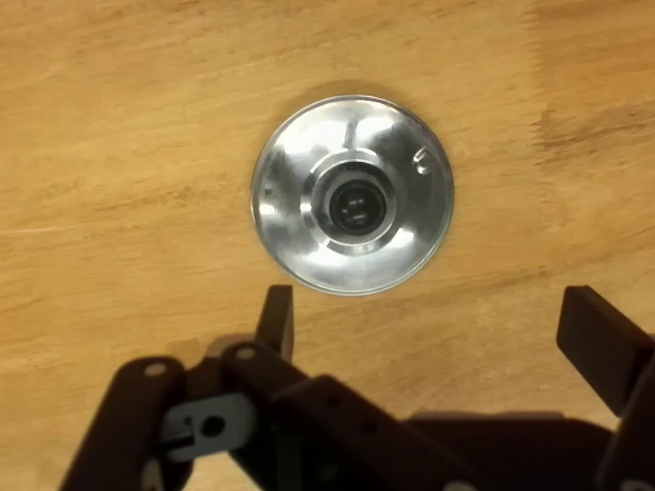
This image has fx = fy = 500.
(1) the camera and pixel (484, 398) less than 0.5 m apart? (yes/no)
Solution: yes
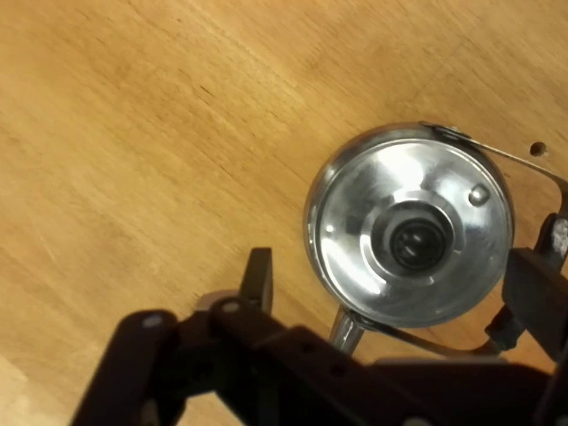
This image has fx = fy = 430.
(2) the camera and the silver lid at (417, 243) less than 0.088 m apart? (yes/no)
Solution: no
